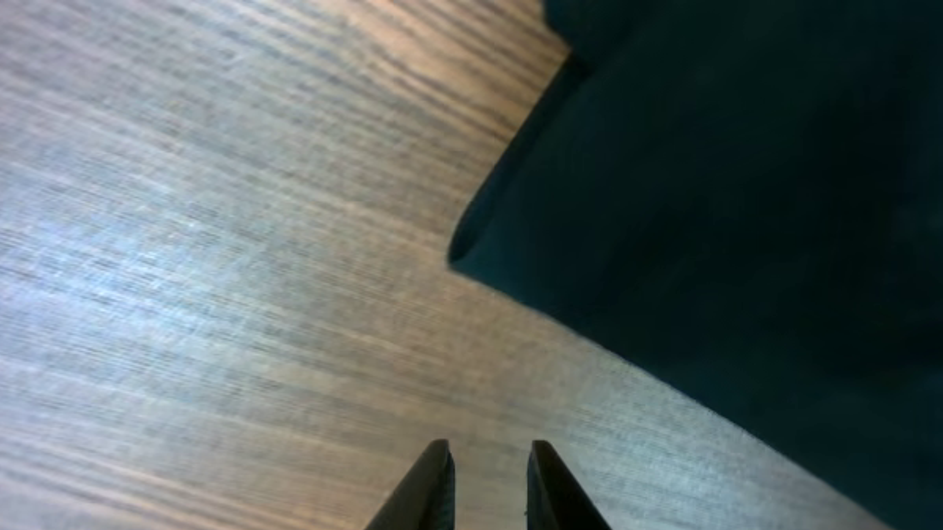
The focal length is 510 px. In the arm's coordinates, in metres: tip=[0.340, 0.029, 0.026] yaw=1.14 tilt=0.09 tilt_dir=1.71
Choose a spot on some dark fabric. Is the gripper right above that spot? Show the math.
Dark fabric: at (734, 209)
Where the gripper would land: (480, 355)
Gap right in the image ≈ 0.055 m
Gap up in the image ≈ 0.040 m
Image right, in the arm's axes = (cos(yaw), sin(yaw)) = (cos(1.14), sin(1.14)) = (0.418, 0.909)
Image up, in the arm's axes = (-sin(yaw), cos(yaw)) = (-0.909, 0.418)
Move = gap right × image right + gap up × image up = 0.055 × (0.418, 0.909) + 0.040 × (-0.909, 0.418) = (-0.013, 0.067) m
Goal = tip + move = (0.340, 0.029) + (-0.013, 0.067) = (0.327, 0.096) m
Length of the move = √((-0.013)² + 0.067²) = 0.068 m
Lined up (within 0.02 m)? 0.068 ≥ 0.02, so no
